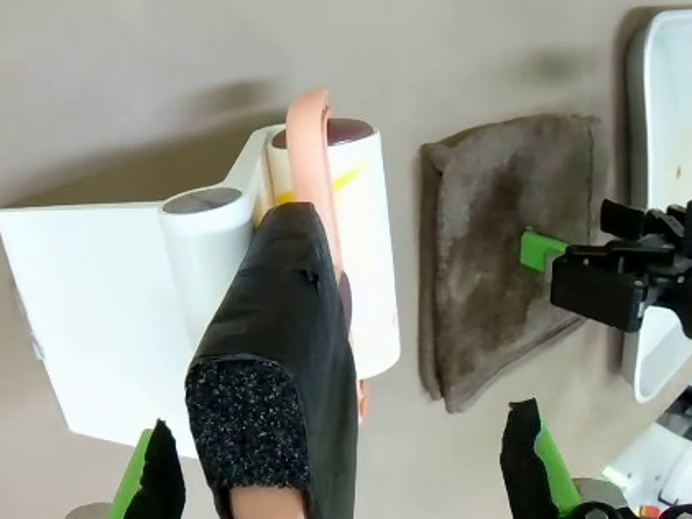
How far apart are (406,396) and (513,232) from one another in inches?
4.73

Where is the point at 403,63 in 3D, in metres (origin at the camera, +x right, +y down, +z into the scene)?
(0.031, -0.100, 0.293)

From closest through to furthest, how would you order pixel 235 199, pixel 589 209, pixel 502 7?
pixel 235 199 < pixel 502 7 < pixel 589 209

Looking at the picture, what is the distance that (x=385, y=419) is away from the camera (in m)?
0.35

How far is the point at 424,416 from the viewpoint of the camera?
37.4 centimetres

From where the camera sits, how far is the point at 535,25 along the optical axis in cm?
34.5

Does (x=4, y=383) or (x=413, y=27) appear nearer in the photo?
(x=4, y=383)

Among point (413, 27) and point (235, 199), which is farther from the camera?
point (413, 27)

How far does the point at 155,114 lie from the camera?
0.23 m

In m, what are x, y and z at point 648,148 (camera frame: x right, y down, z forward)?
(0.233, -0.082, 0.412)

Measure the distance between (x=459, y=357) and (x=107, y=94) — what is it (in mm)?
247

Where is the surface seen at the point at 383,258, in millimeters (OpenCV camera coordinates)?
(15, 0, 240)

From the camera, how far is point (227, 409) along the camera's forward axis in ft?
0.33

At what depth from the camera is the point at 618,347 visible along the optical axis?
52.0 centimetres

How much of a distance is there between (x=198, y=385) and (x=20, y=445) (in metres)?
0.18

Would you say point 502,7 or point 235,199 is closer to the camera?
point 235,199

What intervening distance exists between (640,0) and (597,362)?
0.31 m

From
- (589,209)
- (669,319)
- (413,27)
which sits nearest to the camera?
(413,27)

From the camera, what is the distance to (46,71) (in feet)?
0.64

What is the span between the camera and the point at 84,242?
187 mm

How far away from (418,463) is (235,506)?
11.70 inches

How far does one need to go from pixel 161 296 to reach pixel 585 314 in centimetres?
24.5

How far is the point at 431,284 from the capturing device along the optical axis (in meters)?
0.34
